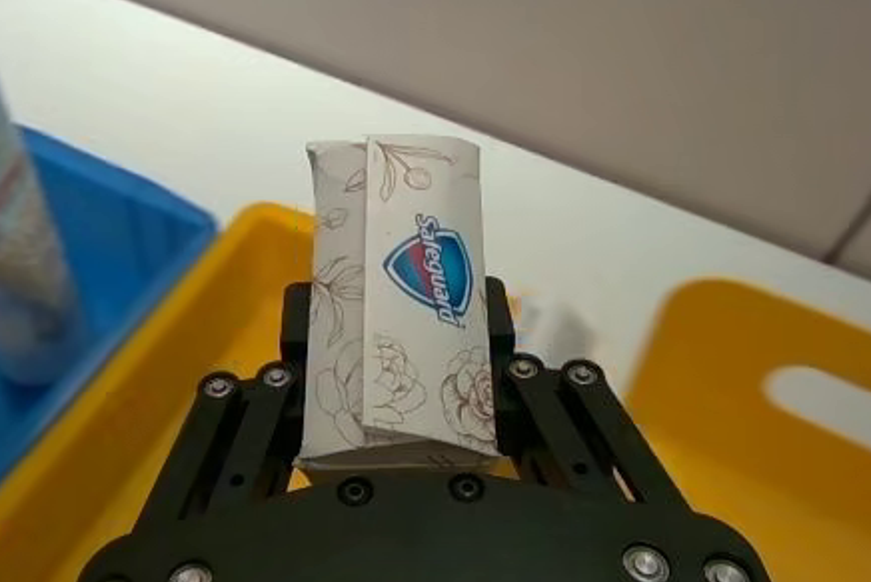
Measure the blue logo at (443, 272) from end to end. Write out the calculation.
Actual span ≈ 1.6 cm
Edges: (402, 242), (470, 292)
Span in the image = √((470 − 402)² + (292 − 242)²) = 84 px
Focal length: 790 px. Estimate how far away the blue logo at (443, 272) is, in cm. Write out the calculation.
Distance from the camera = focal length × actual span ÷ span in the image = 790 × 1.6 ÷ 84 = 15.0 cm
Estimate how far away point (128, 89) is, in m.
0.545
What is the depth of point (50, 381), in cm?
38.1
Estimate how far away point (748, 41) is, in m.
0.415
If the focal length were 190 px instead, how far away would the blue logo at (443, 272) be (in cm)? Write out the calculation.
Distance from the camera = focal length × actual span ÷ span in the image = 190 × 1.6 ÷ 84 = 3.6 cm
